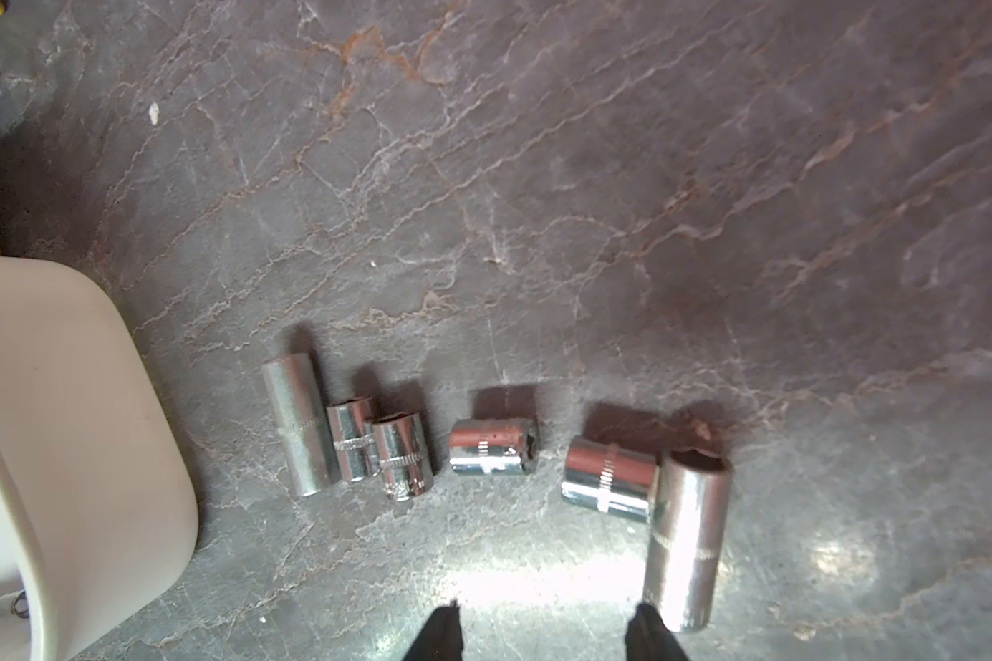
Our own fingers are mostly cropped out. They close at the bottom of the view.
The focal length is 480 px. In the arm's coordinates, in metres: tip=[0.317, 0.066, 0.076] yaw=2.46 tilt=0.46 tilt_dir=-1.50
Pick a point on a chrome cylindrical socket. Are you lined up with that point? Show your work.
Chrome cylindrical socket: at (686, 520)
Going straight down, the gripper lands at: (605, 502)
Error right in the image ≈ 0.026 m
Error up in the image ≈ 0.006 m (measured in the arm's xy plane; from this camera angle, the point appears below the landing spot)
Image right, in the arm's axes = (cos(yaw), sin(yaw)) = (cos(2.46), sin(2.46)) = (-0.777, 0.630)
Image up, in the arm's axes = (-sin(yaw), cos(yaw)) = (-0.630, -0.777)
Move = error right · image right + error up · image up = 0.026 · (-0.777, 0.630) + 0.006 · (-0.630, -0.777) = (-0.024, 0.012) m
New position = tip + move = (0.317, 0.066) + (-0.024, 0.012) = (0.293, 0.078) m
Length of the move = √((-0.024)² + 0.012²) = 0.027 m
Lined up (within 0.02 m)? 0.027 ≥ 0.02, so no
